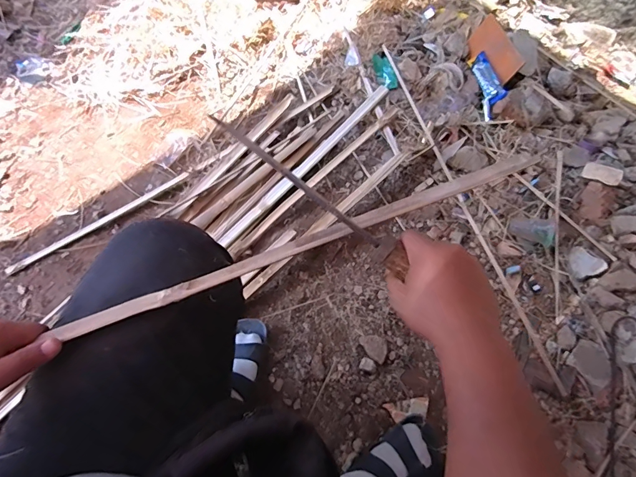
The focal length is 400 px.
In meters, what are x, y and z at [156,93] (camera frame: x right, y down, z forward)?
(-0.452, -0.407, 1.141)

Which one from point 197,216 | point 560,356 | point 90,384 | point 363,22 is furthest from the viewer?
point 363,22

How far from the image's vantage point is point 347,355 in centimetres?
80.1

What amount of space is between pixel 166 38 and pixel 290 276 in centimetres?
80.4

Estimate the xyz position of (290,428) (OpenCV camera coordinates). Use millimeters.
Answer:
(-23, 161, 338)

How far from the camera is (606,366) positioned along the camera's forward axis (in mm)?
745

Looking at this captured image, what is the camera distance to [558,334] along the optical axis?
794 millimetres

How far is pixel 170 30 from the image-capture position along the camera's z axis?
45.95 inches

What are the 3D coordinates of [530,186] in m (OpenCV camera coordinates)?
(0.511, -0.125, 0.923)

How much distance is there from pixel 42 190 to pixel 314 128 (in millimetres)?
692

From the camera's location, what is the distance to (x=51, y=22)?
4.300ft

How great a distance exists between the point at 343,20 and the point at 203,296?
1007mm

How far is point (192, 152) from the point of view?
1.03m

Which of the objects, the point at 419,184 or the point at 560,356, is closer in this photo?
the point at 560,356

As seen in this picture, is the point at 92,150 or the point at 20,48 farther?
the point at 20,48

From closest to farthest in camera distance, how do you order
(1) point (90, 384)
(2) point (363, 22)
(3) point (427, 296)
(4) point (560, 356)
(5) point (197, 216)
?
(3) point (427, 296), (1) point (90, 384), (4) point (560, 356), (5) point (197, 216), (2) point (363, 22)

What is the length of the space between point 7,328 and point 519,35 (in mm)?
1175

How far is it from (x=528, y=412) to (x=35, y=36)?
1629mm

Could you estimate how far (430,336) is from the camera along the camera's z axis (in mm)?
343

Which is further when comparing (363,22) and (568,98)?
(363,22)

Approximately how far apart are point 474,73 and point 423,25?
23.8cm

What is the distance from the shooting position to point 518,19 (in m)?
1.18

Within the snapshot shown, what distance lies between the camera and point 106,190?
39.49 inches
